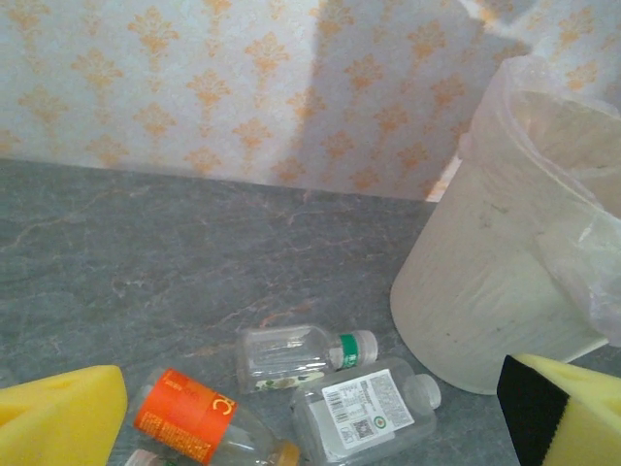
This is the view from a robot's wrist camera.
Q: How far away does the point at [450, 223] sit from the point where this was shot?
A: 16.2 inches
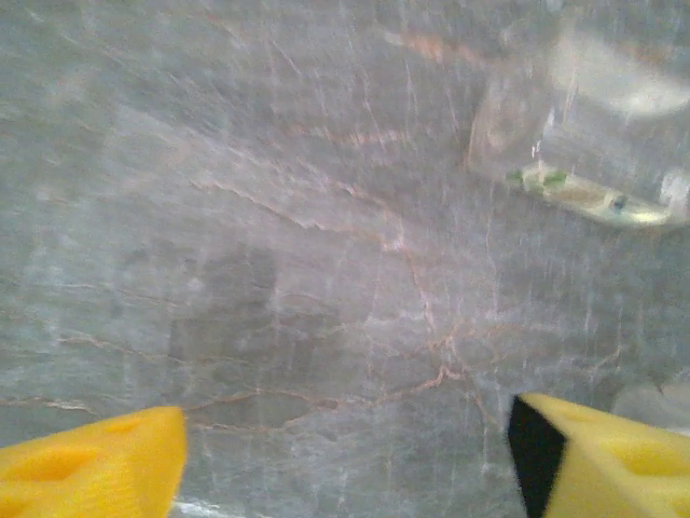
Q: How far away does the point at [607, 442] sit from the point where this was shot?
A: 2.6 inches
